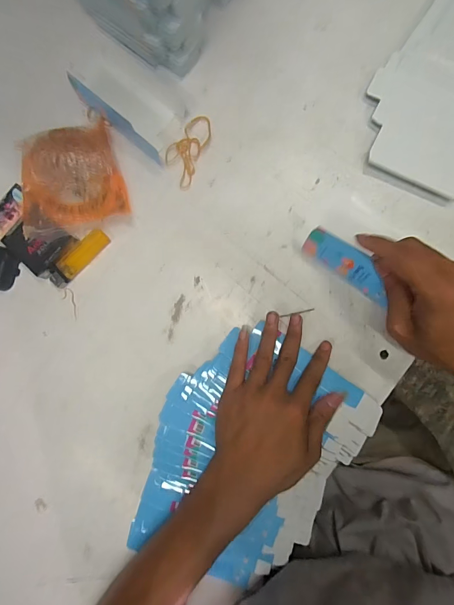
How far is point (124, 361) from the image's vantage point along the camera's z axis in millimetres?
390

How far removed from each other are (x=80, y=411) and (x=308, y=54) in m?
0.48

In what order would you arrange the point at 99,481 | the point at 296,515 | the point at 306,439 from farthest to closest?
1. the point at 99,481
2. the point at 296,515
3. the point at 306,439

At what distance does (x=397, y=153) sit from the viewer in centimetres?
35.7

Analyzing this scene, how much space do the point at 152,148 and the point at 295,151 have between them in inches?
6.36

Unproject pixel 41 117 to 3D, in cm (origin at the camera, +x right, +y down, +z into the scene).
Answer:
(-22.3, -22.2, 40.9)

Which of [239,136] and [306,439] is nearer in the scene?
[306,439]

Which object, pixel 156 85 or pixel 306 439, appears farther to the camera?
pixel 156 85

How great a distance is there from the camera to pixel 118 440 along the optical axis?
382 mm

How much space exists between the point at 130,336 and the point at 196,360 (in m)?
0.08

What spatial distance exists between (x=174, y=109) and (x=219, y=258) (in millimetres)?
182

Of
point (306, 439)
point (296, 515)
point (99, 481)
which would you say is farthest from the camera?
point (99, 481)

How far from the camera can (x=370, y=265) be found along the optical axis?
0.32m

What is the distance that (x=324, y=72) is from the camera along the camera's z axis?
37.8cm

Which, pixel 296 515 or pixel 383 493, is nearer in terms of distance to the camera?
pixel 296 515

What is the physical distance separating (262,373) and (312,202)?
0.19 metres

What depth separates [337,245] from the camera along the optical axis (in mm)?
325

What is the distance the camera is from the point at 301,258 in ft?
1.21

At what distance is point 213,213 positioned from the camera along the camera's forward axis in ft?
1.27

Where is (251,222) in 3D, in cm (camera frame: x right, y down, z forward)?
(2.7, -9.0, 38.2)

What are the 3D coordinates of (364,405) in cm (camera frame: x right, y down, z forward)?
(14.0, 10.5, 34.6)

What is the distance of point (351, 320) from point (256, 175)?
0.628ft

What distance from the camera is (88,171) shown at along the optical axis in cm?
38.3
